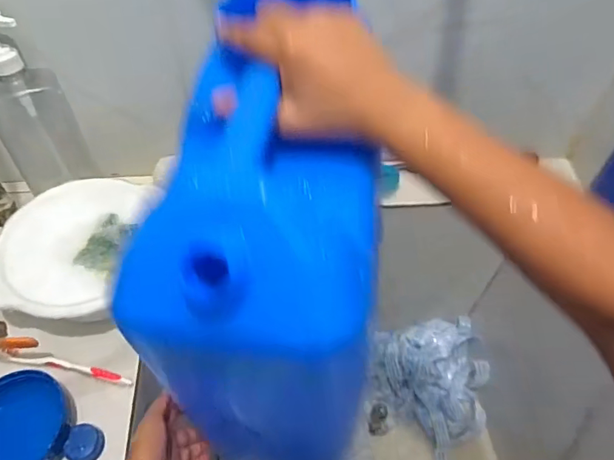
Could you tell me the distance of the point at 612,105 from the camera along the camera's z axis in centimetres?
69.4

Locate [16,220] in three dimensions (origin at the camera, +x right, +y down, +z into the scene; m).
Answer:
(-0.368, -0.012, 0.590)

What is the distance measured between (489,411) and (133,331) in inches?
34.42

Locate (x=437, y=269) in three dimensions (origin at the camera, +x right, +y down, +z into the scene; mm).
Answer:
(279, 84, 1035)

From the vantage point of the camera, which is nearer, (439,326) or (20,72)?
(20,72)

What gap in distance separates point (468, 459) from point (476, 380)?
0.146 m

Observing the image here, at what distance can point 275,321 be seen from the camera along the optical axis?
0.284 metres

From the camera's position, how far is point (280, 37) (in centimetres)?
30.6

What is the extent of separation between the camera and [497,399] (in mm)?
957

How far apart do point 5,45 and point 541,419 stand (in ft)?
3.385

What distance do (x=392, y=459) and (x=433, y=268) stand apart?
39.1 cm

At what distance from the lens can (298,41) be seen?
0.305 m

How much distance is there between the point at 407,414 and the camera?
37.16 inches

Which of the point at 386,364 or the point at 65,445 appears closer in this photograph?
the point at 65,445

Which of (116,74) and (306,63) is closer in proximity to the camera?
(306,63)

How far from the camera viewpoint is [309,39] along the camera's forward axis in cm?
30.6

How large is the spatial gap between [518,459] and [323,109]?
0.868 m

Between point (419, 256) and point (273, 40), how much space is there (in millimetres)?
811

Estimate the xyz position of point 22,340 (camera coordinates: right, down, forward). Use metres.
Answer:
(-0.318, 0.123, 0.524)

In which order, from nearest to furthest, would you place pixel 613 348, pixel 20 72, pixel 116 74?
pixel 613 348 < pixel 20 72 < pixel 116 74

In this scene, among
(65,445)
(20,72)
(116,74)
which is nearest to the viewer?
(65,445)

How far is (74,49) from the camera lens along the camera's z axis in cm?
58.0

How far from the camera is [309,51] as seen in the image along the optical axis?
0.306 meters
